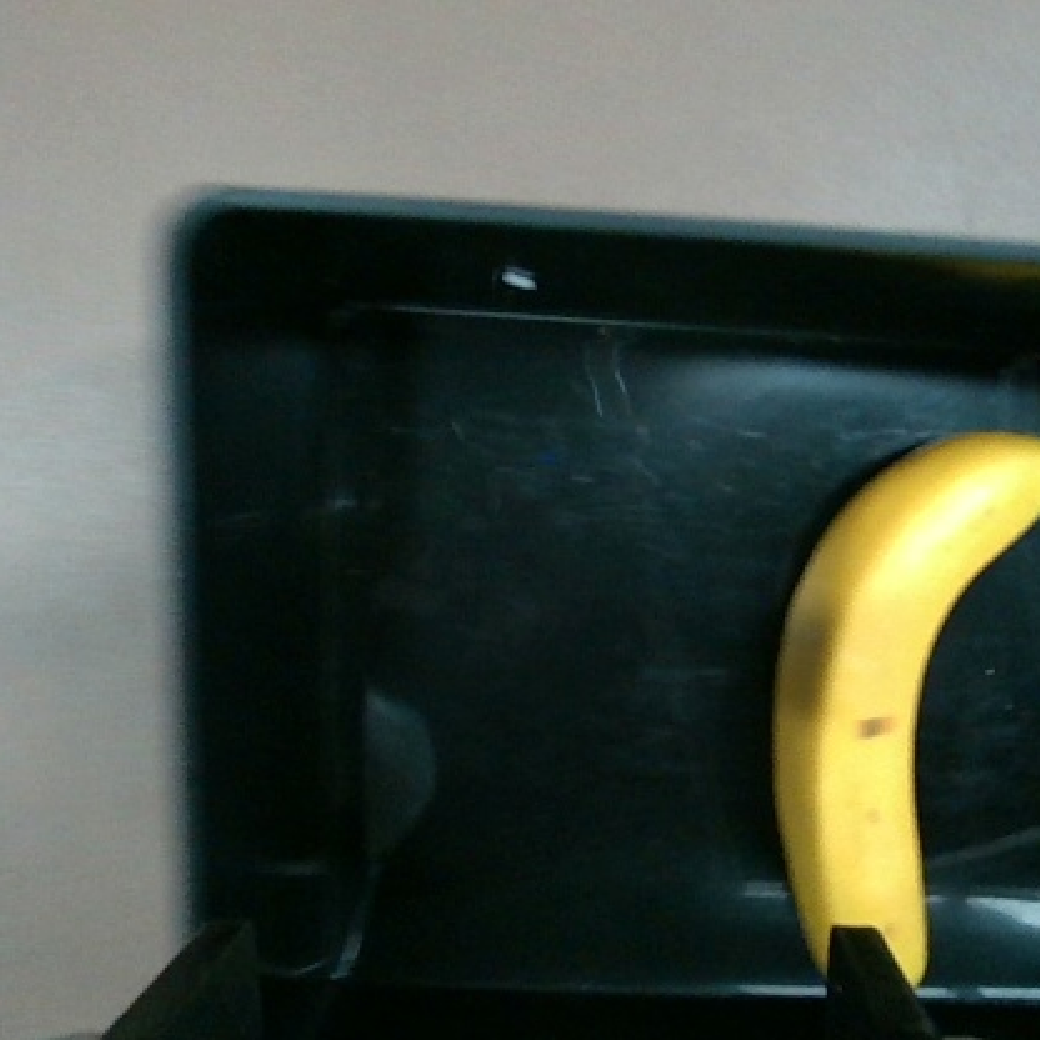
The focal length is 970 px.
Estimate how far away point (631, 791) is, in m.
0.318
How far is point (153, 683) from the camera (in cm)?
30.6
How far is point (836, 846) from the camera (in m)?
0.280
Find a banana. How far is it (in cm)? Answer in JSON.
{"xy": [881, 586], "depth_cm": 26.8}
